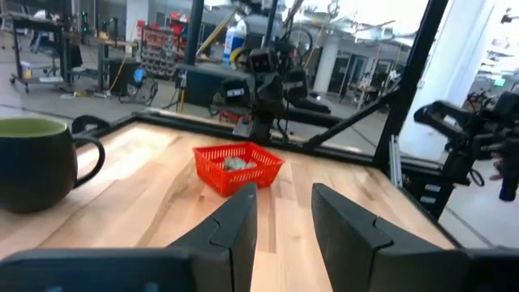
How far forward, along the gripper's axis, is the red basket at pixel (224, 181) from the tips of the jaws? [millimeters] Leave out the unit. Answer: 286
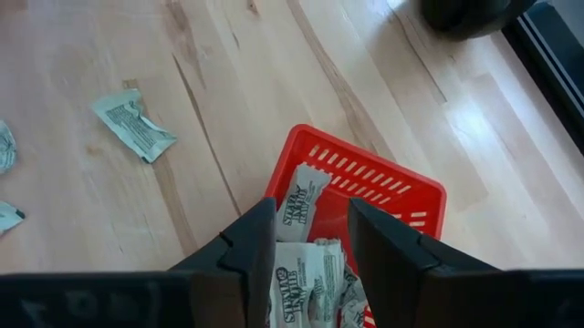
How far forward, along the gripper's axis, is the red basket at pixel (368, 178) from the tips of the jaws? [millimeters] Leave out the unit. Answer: 96
